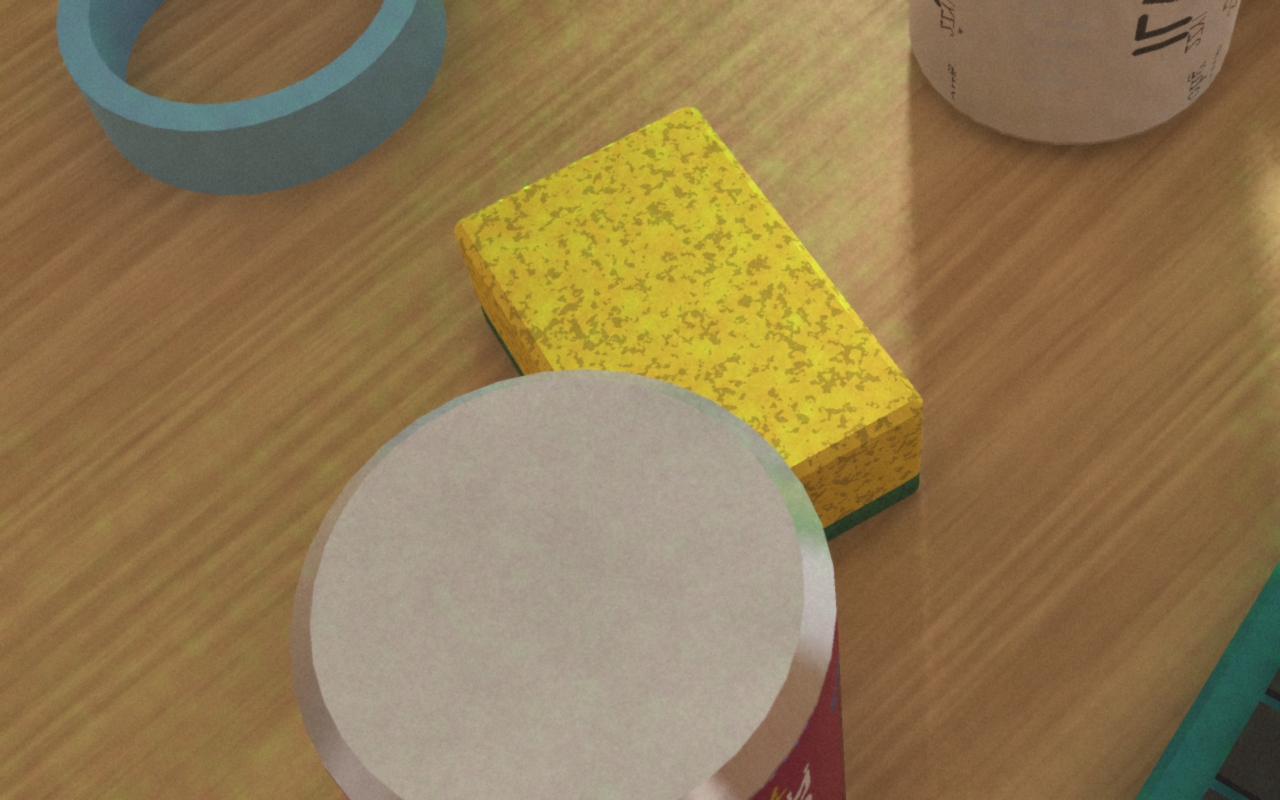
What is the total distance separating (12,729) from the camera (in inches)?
13.53

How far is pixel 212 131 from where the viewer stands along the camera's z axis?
1.276ft

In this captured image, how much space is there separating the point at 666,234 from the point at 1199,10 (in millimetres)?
122

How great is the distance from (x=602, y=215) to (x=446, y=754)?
0.523 feet

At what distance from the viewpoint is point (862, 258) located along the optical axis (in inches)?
14.89

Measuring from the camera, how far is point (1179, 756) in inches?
11.76

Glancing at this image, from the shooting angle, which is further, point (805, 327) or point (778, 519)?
point (805, 327)

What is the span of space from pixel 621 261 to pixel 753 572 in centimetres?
13.2

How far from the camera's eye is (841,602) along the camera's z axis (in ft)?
1.104

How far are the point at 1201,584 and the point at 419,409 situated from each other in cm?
16.7

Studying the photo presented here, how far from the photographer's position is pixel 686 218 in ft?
1.134

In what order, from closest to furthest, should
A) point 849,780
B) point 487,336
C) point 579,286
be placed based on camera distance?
point 849,780, point 579,286, point 487,336

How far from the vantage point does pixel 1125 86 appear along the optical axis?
1.200 feet

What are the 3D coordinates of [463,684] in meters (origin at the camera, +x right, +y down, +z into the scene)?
(-0.023, 0.037, 0.218)

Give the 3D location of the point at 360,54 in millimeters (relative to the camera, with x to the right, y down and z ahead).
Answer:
(-65, -81, 395)

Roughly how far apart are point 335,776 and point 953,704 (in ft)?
0.476

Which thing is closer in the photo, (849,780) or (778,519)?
(778,519)

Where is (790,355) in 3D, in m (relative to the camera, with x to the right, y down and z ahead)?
(0.029, -0.009, 0.326)

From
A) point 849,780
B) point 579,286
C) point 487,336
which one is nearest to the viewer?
point 849,780

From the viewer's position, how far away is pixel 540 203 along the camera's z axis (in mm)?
352

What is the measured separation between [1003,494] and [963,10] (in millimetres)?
105

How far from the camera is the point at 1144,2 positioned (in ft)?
1.129
